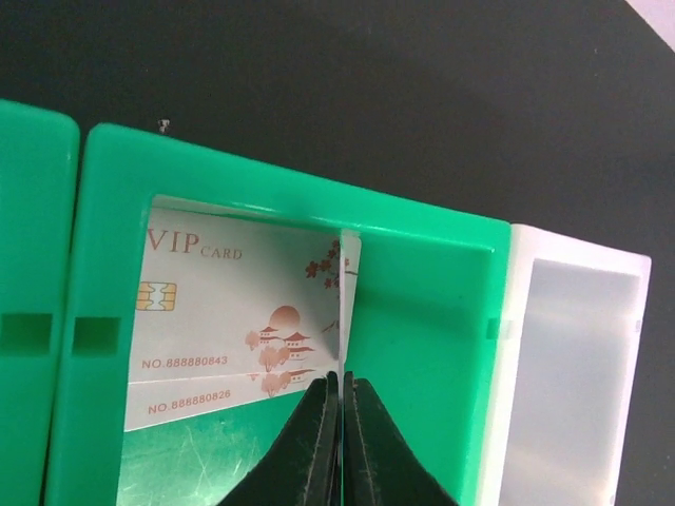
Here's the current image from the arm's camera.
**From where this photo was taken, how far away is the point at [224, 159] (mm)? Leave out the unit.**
78

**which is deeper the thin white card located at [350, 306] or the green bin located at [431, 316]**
thin white card

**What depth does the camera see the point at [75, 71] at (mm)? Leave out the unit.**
129

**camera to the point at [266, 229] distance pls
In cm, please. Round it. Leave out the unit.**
15

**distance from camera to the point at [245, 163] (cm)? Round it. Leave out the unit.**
8

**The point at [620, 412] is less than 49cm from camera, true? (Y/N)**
Y

